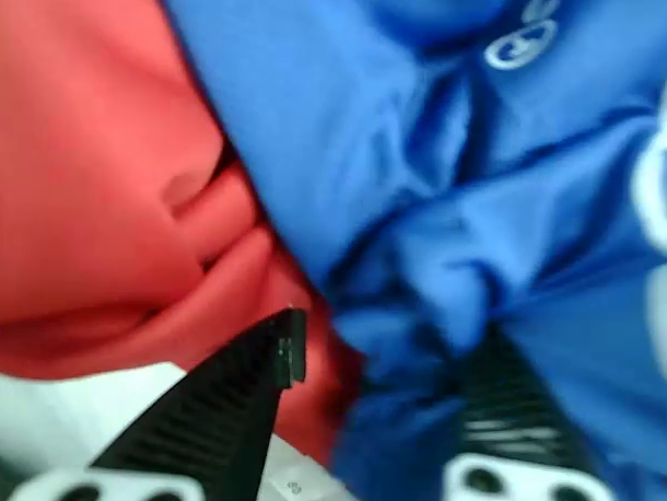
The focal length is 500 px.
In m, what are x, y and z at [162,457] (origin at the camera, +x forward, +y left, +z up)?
(0.082, 0.028, -0.034)

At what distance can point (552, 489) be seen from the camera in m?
0.07

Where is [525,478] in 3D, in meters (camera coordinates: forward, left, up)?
(0.074, -0.028, -0.033)

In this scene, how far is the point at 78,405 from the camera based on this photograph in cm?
12.8

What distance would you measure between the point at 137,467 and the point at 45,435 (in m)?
0.07

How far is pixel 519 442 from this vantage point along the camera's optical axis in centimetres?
8.4

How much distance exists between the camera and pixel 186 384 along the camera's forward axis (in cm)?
9.7

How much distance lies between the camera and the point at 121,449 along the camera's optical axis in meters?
0.08

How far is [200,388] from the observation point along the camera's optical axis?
3.80 inches

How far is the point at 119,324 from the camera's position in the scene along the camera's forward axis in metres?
0.12

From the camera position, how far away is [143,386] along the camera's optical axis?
0.13 meters

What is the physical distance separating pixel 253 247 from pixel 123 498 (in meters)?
0.06

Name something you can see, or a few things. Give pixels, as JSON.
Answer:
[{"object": "red shirt", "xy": [100, 200]}, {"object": "blue shirt", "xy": [437, 169]}]

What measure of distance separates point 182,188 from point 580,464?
9.0 cm

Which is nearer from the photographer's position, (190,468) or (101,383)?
(190,468)

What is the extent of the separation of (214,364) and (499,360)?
0.194ft
